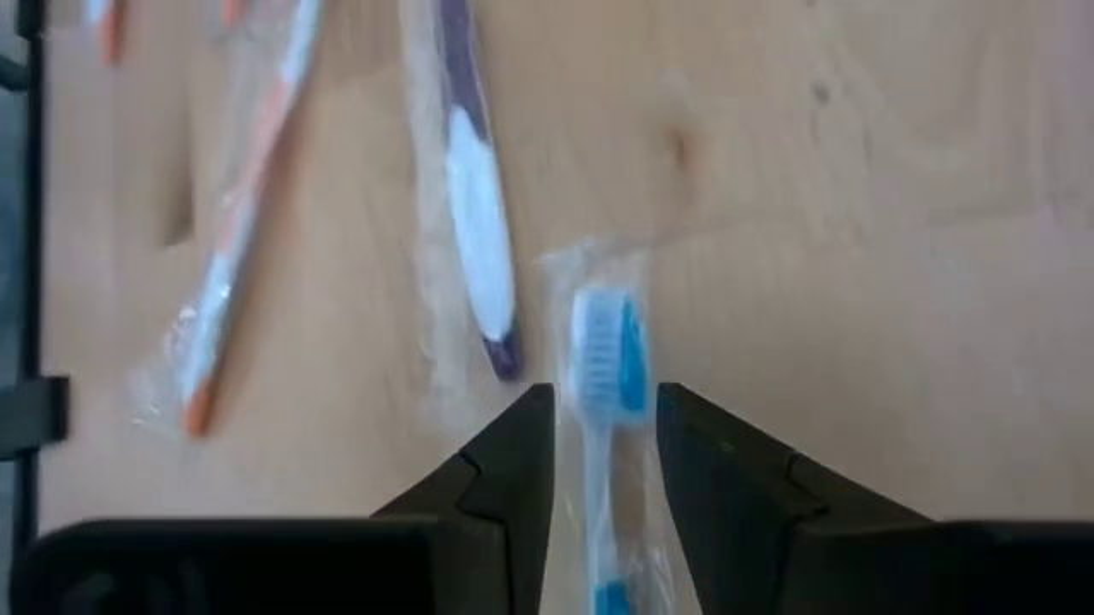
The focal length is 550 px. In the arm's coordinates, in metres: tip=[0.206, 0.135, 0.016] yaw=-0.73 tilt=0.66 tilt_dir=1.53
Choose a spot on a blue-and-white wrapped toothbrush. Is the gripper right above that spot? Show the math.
Blue-and-white wrapped toothbrush: pixel (602, 369)
Going straight down, the gripper lands at: (623, 401)
Offset right in the picture ≈ -0.004 m
Offset up in the picture ≈ 0.007 m
Picture right, in the arm's axes = (cos(yaw), sin(yaw)) = (cos(-0.73), sin(-0.73)) = (0.745, -0.667)
Picture up, in the arm's axes = (-sin(yaw), cos(yaw)) = (0.667, 0.745)
Move = offset right * picture right + offset up * picture up = -0.004 * (0.745, -0.667) + 0.007 * (0.667, 0.745) = (0.002, 0.008) m
Goal = tip + move = (0.206, 0.135) + (0.002, 0.008) = (0.208, 0.143) m
Length of the move = sqrt(0.002^2 + 0.008^2) = 0.008 m
Lined up (within 0.02 m)? 0.008 < 0.02, so yes
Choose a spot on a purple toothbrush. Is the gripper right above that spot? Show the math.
Purple toothbrush: pixel (479, 204)
Going straight down, the gripper lands at: (623, 401)
Offset right in the picture ≈ -0.038 m
Offset up in the picture ≈ 0.050 m
Picture right, in the arm's axes = (cos(yaw), sin(yaw)) = (cos(-0.73), sin(-0.73)) = (0.745, -0.667)
Picture up, in the arm's axes = (-sin(yaw), cos(yaw)) = (0.667, 0.745)
Move = offset right * picture right + offset up * picture up = -0.038 * (0.745, -0.667) + 0.050 * (0.667, 0.745) = (0.005, 0.063) m
Goal = tip + move = (0.206, 0.135) + (0.005, 0.063) = (0.211, 0.198) m
Length of the move = sqrt(0.005^2 + 0.063^2) = 0.063 m
Lined up (within 0.02 m)? 0.063 >= 0.02, so no
